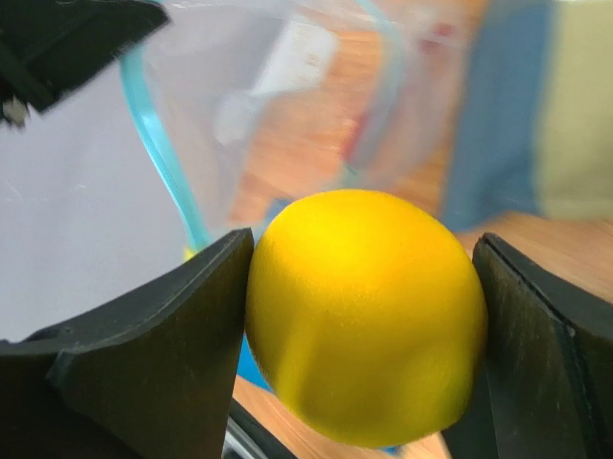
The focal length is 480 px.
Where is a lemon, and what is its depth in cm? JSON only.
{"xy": [366, 315], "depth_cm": 10.7}
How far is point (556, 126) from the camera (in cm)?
30.4
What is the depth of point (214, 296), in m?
0.11
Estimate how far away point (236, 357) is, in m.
0.13
